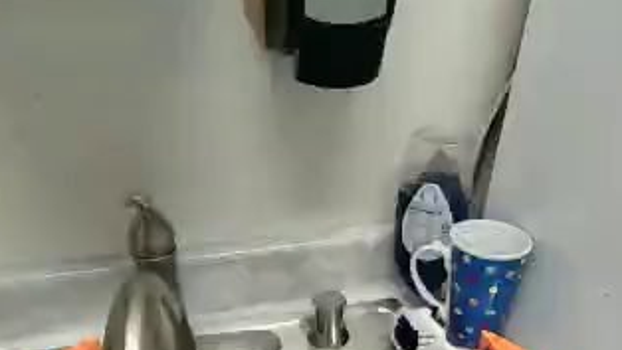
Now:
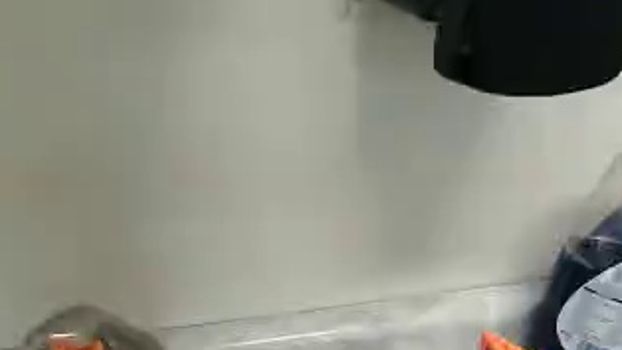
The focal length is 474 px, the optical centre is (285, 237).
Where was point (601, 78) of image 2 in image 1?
[365, 80]
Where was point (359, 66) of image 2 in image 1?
[270, 84]
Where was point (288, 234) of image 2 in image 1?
[239, 182]
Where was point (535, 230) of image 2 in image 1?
[388, 183]
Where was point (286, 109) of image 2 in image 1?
[234, 107]
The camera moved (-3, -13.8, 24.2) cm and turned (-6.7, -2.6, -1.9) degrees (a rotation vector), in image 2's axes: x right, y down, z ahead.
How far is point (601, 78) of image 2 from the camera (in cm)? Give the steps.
Match in image 1: (365, 80)
Lens distortion: small
With the camera's turn undone = (365, 80) rotated by (6.7, 2.6, 1.9) degrees = (398, 17)
Parallax in x = 398 − 601 = -203 px
Pixels from centre = 398 − 285 = 113 px
Depth = (focal length × move right − pixels from centre × move ahead) ÷ parallax = (474 × (-3) − 113 × 24.2) ÷ (-203) = (-1422 − 2734.6) ÷ (-203) = -4156.6 ÷ (-203) = 20.5 cm
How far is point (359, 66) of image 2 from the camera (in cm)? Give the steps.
Match in image 1: (270, 84)
Lens distortion: small
With the camera's turn undone = (270, 84) rotated by (6.7, 2.6, 1.9) degrees = (298, 20)
Parallax in x = 298 − 359 = -61 px
Pixels from centre = 298 − 285 = 13 px
Depth = (focal length × move right − pixels from centre × move ahead) ÷ parallax = (474 × (-3) − 13 × 24.2) ÷ (-61) = (-1422 − 314.6) ÷ (-61) = -1736.6 ÷ (-61) = 28.5 cm
